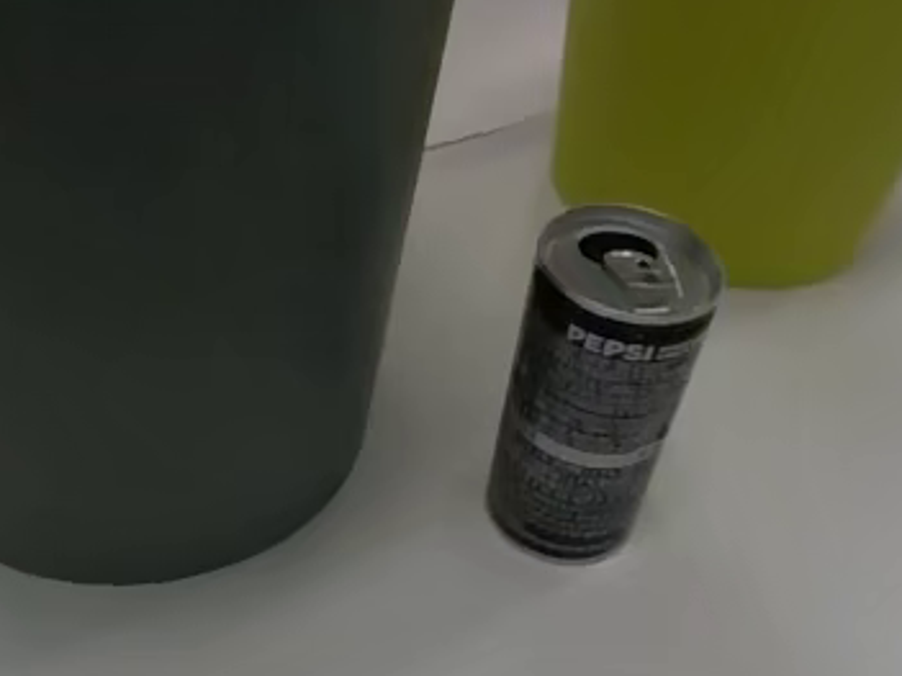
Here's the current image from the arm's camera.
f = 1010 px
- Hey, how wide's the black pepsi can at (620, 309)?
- 4.9 cm, roughly.
